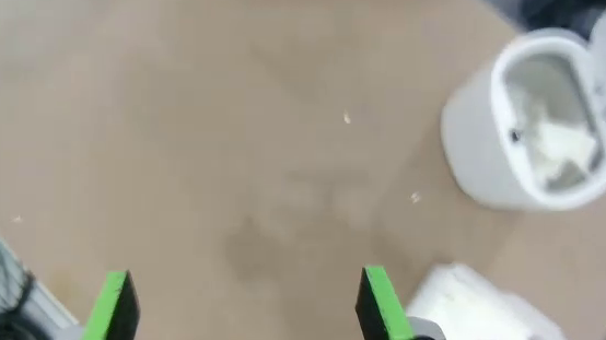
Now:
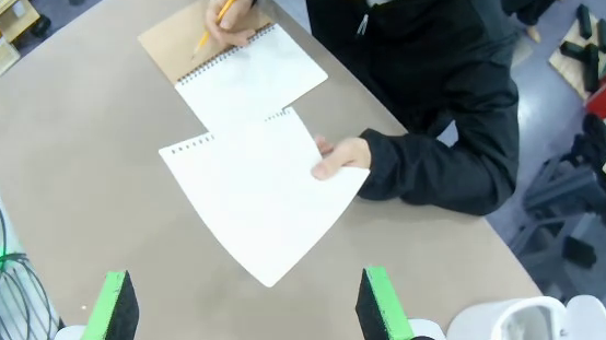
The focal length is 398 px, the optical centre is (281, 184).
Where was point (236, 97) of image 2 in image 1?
out of view
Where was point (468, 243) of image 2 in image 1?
[439, 10]
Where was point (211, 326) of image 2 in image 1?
[142, 190]
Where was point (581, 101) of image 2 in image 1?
out of view
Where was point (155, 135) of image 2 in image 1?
[47, 11]
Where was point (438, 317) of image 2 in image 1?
[424, 108]
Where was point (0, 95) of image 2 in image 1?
out of view
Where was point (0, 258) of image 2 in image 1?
out of view
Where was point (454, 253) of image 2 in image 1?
[423, 24]
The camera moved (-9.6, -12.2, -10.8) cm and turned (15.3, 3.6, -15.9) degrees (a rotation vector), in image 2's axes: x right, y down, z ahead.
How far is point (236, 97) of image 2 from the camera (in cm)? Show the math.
Match in image 1: out of view, so can't triangulate
Depth ~ 61.2 cm
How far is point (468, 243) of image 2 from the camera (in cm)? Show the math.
Match in image 1: (439, 10)
Lens distortion: too large to triangulate
Depth ~ 54.9 cm
